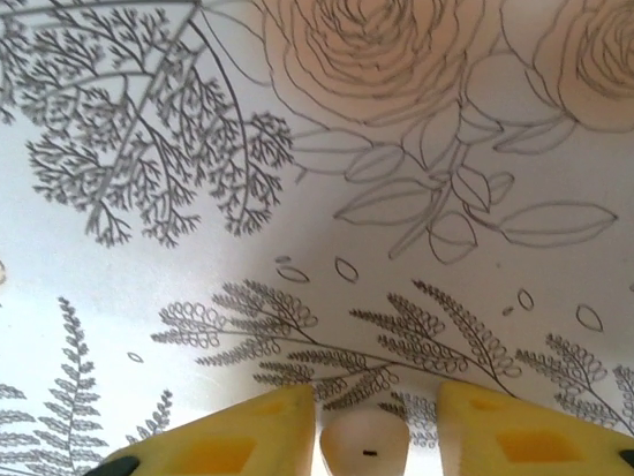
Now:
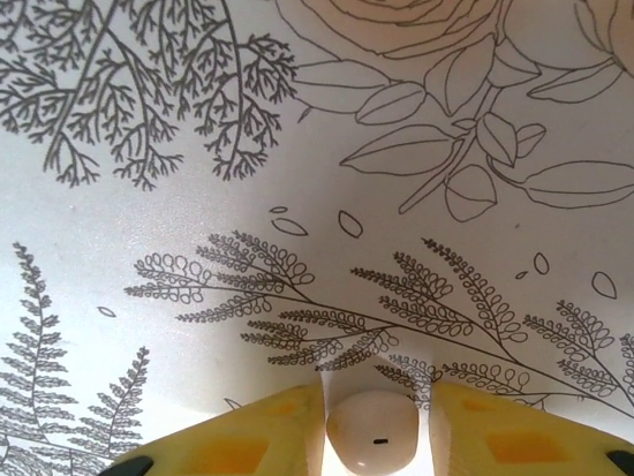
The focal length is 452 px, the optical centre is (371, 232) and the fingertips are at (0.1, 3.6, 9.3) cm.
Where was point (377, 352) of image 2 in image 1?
[379, 389]
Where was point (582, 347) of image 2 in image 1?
[577, 380]
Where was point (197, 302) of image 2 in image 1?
[214, 346]
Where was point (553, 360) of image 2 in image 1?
[550, 394]
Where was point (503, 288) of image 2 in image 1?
[492, 324]
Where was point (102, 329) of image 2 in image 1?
[131, 373]
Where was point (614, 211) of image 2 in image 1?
[588, 248]
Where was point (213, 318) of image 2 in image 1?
[229, 361]
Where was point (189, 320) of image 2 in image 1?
[207, 364]
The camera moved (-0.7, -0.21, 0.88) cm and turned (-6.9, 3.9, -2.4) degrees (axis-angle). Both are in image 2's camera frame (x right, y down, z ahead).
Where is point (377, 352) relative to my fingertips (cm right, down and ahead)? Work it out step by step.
Match in image 1: (379, 389)
Lens distortion: small
Without the rotation = (379, 389) rotated by (6.9, -3.9, 2.4) degrees = (343, 330)
Parallax in x = 343 - 377 = -34 px
Pixels from centre = 343 - 371 = -28 px
Depth = (focal length * move right - pixels from centre * move ahead) / parallax = (452 * (-0.7) - (-28) * 0.88) / (-34) = (-316.4 - (-24.64)) / (-34) = -291.76 / (-34) = 8.6 cm
Right of the camera = (x - centre x) * depth / focal length = (377 - 371) * 8.6 / 452 = 0.1 cm
Down from the camera = (y - centre y) * depth / focal length = (352 - 232) * 8.6 / 452 = 2.3 cm
From the fingertips = (right, down, depth) - fingertips = (0.1, 2.3, 8.6) - (0.1, 3.6, 9.3) = (0.0, -1.3, -0.7) cm
Between the fingers? maybe
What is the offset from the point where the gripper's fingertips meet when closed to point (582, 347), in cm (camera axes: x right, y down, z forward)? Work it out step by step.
Match in image 1: (577, 380)
Lens distortion: small
Without the rotation = (577, 380) rotated by (6.9, -3.9, 2.4) degrees = (530, 326)
Parallax in x = 530 - 582 = -52 px
Pixels from centre = 530 - 371 = 159 px
Depth = (focal length * move right - pixels from centre * move ahead) / parallax = (452 * (-0.7) - 159 * 0.88) / (-52) = (-316.4 - 139.92) / (-52) = -456.32 / (-52) = 8.8 cm
Right of the camera = (x - centre x) * depth / focal length = (582 - 371) * 8.8 / 452 = 4.1 cm
Down from the camera = (y - centre y) * depth / focal length = (347 - 232) * 8.8 / 452 = 2.2 cm
From the fingertips = (right, down, depth) - fingertips = (4.1, 2.2, 8.8) - (0.1, 3.6, 9.3) = (4.0, -1.4, -0.5) cm
Between the fingers? maybe
